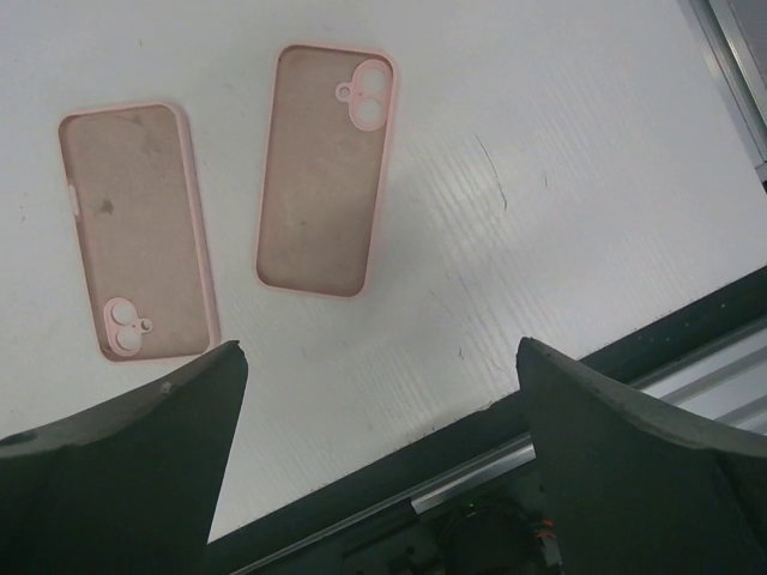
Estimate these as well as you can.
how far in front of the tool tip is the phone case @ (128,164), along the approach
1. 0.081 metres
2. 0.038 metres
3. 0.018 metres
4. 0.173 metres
4
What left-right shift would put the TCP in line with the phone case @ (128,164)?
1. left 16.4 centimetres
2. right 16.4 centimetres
1
